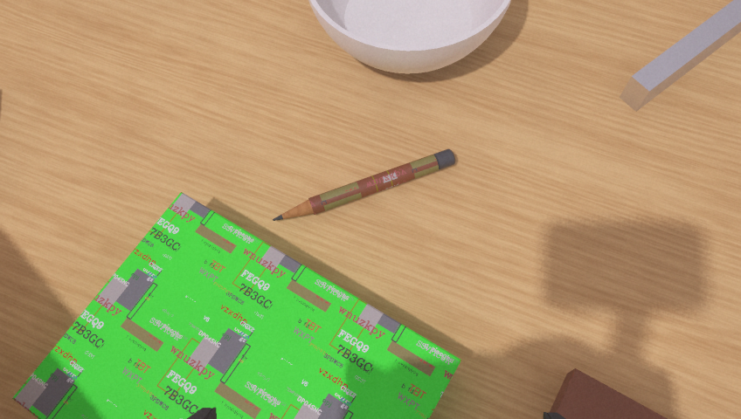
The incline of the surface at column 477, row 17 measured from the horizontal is 52°.
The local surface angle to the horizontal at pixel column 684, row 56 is 1°.
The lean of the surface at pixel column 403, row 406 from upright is 90°.
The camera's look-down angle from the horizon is 66°.
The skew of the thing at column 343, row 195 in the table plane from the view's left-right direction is 21°.
